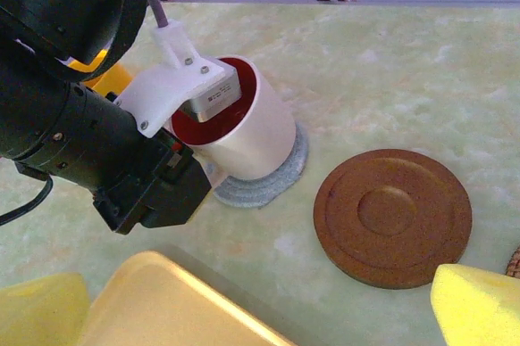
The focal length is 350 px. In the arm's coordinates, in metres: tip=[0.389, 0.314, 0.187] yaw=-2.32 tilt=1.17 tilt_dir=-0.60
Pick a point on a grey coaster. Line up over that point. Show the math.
Grey coaster: at (245, 193)
Spot straight below the gripper: below the image
Offset right in the image ≈ -0.069 m
Offset up in the image ≈ 0.143 m
Image right, in the arm's axes = (cos(yaw), sin(yaw)) = (cos(-2.32), sin(-2.32)) = (-0.681, -0.732)
Image up, in the arm's axes = (-sin(yaw), cos(yaw)) = (0.732, -0.681)
Move = offset right × image right + offset up × image up = -0.069 × (-0.681, -0.732) + 0.143 × (0.732, -0.681) = (0.152, -0.047) m
Target = tip + move = (0.389, 0.314) + (0.152, -0.047) = (0.541, 0.267) m
Distance to move = √(0.152² + (-0.047)²) = 0.159 m
Already lined up (within 0.02 m)? 0.159 ≥ 0.02, so no
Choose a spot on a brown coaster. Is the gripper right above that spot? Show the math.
Brown coaster: at (394, 215)
Spot straight below the gripper: below the image
Offset right in the image ≈ 0.049 m
Offset up in the image ≈ 0.095 m
Image right, in the arm's axes = (cos(yaw), sin(yaw)) = (cos(-2.32), sin(-2.32)) = (-0.681, -0.732)
Image up, in the arm's axes = (-sin(yaw), cos(yaw)) = (0.732, -0.681)
Move = offset right × image right + offset up × image up = 0.049 × (-0.681, -0.732) + 0.095 × (0.732, -0.681) = (0.036, -0.101) m
Target = tip + move = (0.389, 0.314) + (0.036, -0.101) = (0.425, 0.213) m
Distance to move = √(0.036² + (-0.101)²) = 0.107 m
Lined up (within 0.02 m)? 0.107 ≥ 0.02, so no
